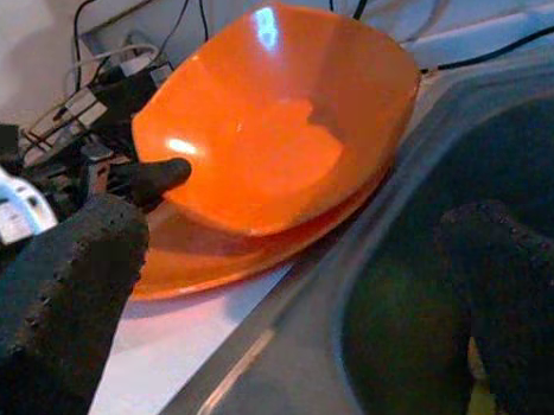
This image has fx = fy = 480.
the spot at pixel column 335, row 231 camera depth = 11 in.
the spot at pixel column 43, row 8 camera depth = 31 in.
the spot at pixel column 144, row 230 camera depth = 4 in.
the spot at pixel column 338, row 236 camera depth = 11 in.
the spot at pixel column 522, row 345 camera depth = 3 in.
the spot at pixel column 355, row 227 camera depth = 11 in.
